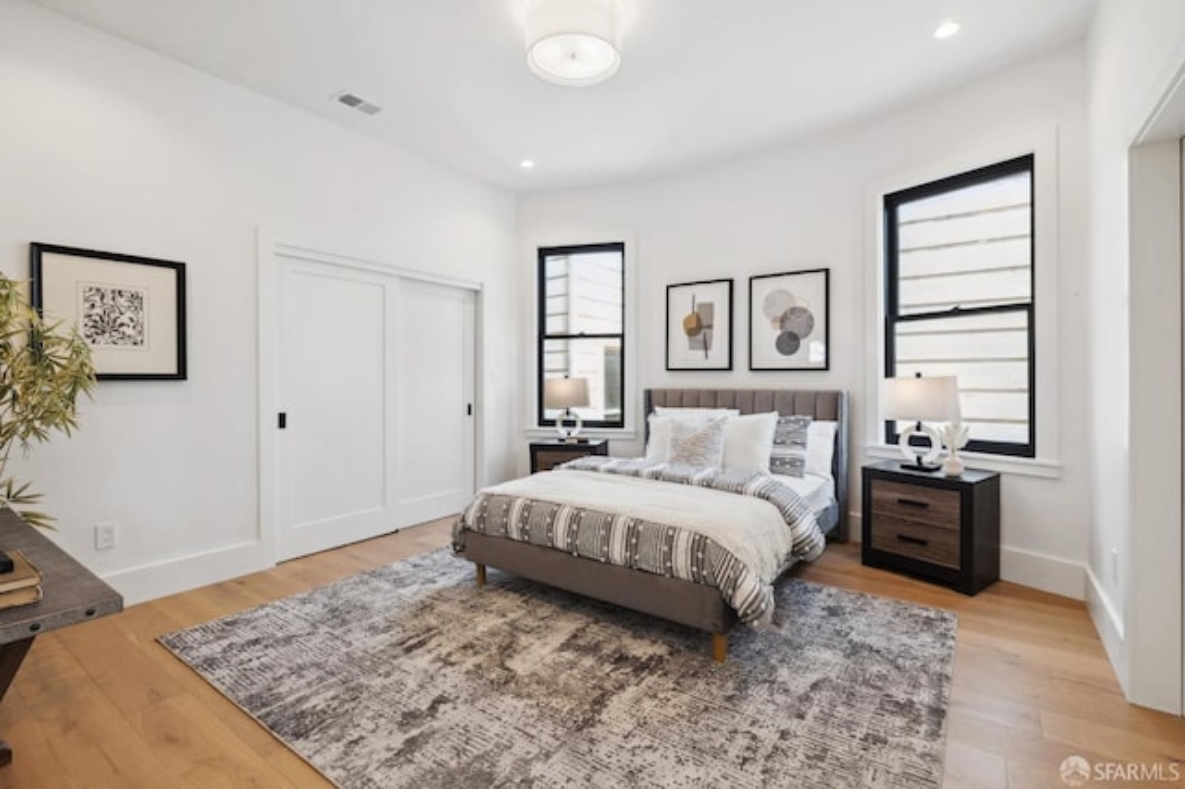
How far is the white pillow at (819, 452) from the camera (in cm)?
396.1
